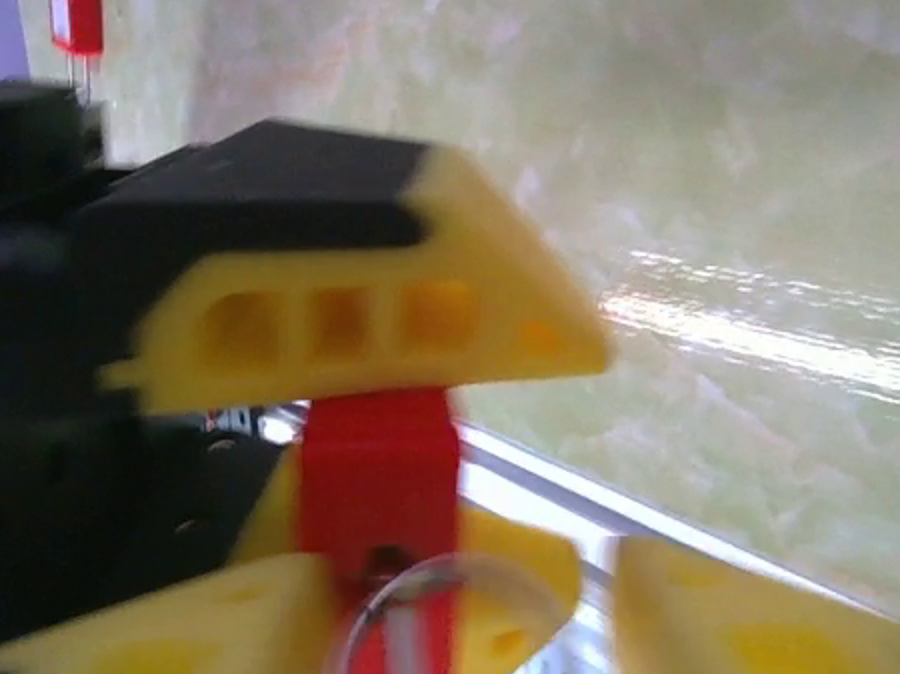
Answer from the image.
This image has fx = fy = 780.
Q1. how far is the red padlock located at (379, 473) off the gripper centerline, left or right? Round it. Write numbers in words.
A1. Left one centimetre.

Q2. How far are the gripper fingertips from the key located at (401, 591)? Round it. Write numbers in words.
A2. One centimetre.

Q3. To point directly at the red padlock located at (379, 473), which way does the arm need to shift in the wrist camera view, upward or downward?
A3. Up.

